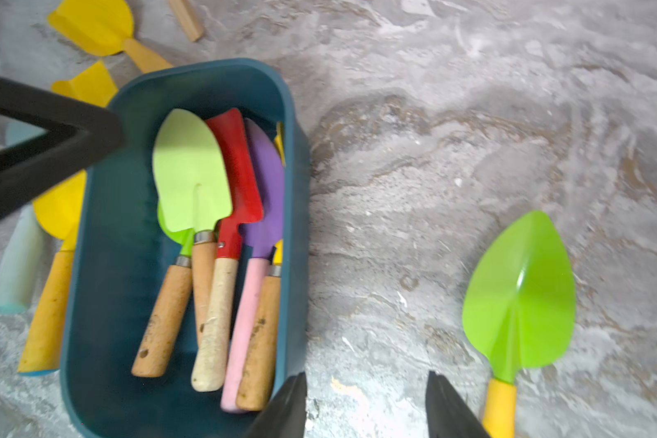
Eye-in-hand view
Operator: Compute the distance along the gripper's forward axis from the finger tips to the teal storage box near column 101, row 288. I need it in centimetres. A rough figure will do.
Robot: Still 10 centimetres.
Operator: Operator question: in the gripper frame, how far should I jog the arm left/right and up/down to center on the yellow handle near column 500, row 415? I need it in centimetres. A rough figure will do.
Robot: Shift 9 centimetres right and 9 centimetres down.
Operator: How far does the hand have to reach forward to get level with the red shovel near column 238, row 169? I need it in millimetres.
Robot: Estimated 169 millimetres.
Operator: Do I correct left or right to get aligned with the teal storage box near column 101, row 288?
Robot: Confirmed: left.
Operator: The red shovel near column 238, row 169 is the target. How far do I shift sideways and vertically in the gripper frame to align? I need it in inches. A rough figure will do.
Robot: Move 4 inches left and 1 inch up.
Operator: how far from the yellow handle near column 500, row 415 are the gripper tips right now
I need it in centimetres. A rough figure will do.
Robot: It's 13 centimetres.
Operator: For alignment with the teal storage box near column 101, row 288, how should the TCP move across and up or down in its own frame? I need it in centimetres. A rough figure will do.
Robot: Move 20 centimetres left and 4 centimetres down.
